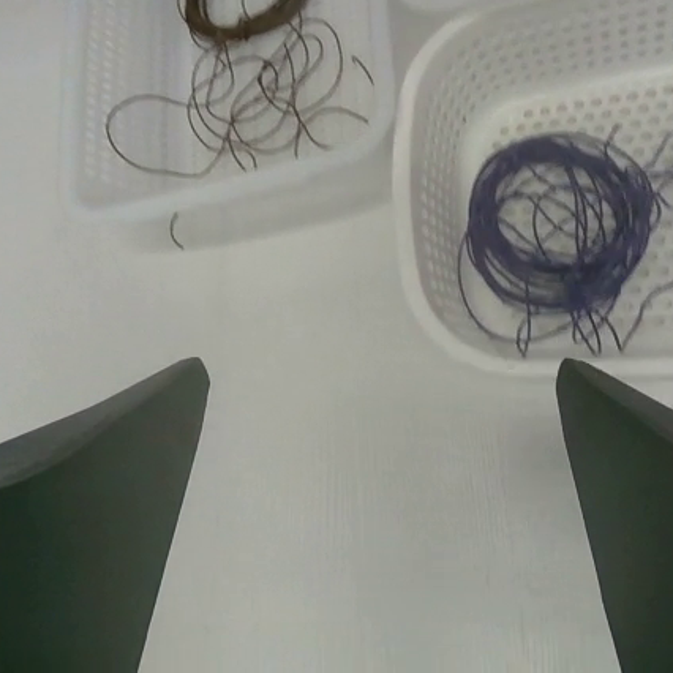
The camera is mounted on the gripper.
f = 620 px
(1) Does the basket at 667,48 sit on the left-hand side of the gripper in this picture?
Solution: nope
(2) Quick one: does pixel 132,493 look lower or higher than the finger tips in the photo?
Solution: lower
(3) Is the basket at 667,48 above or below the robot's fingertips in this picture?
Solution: above
